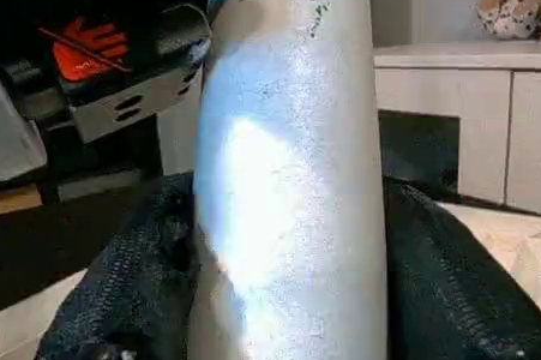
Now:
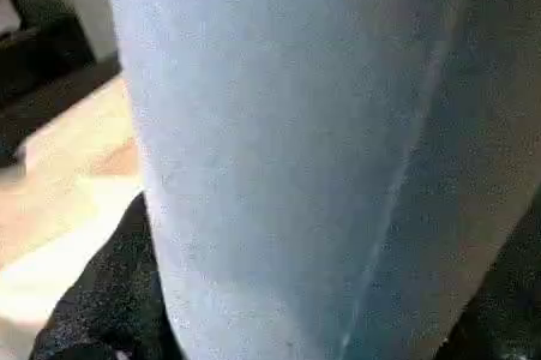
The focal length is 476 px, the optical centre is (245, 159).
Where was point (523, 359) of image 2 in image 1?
on the gripper
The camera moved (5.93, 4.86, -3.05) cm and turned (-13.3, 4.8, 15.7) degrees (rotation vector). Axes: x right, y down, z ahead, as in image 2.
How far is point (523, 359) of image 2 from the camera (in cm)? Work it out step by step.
Same point in image 1: it moves with the camera, so can't triangulate
Depth by eye ≈ 6.8 cm
